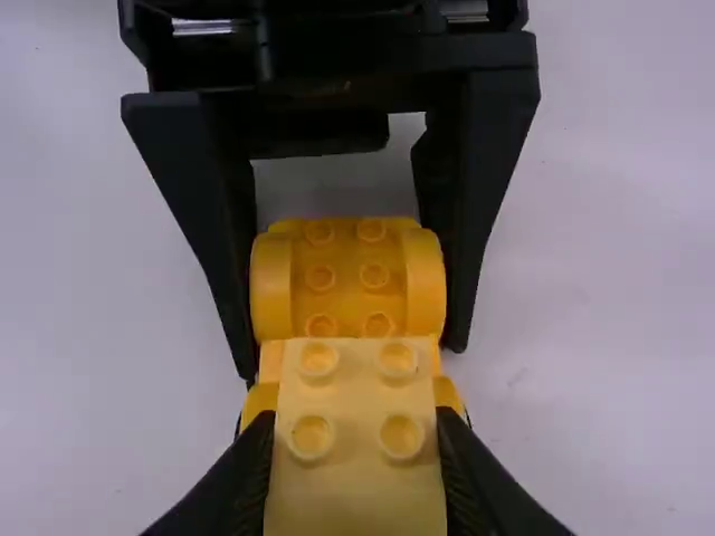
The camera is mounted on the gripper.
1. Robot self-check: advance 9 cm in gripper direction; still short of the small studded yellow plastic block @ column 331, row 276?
no
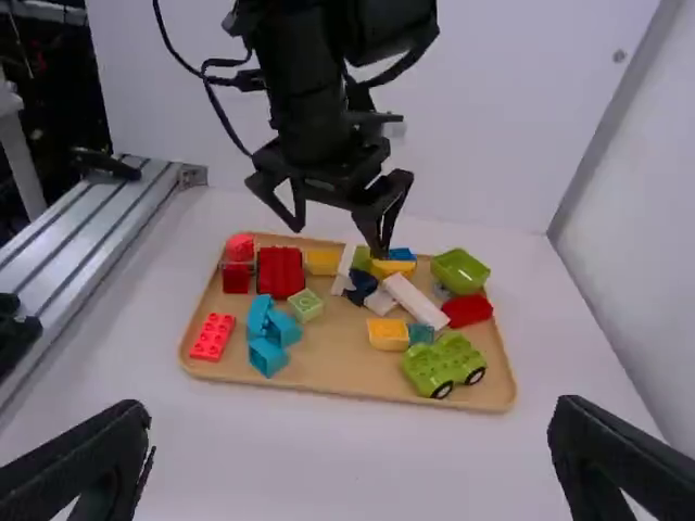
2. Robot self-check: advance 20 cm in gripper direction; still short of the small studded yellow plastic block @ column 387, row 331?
yes
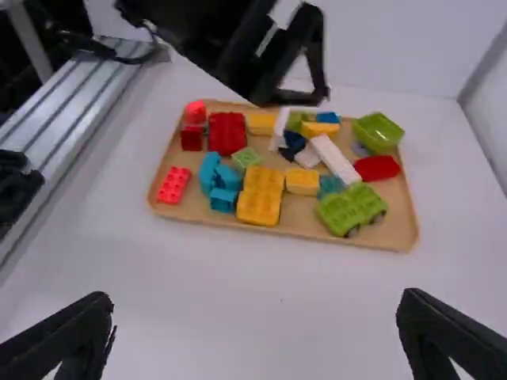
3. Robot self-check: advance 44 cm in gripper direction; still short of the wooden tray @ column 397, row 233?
no
